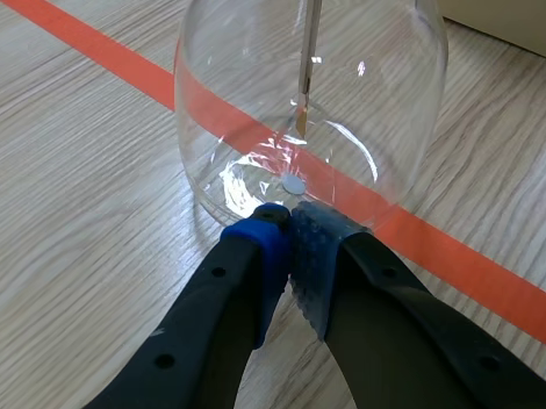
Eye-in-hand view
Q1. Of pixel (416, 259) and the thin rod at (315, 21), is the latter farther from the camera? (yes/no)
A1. No

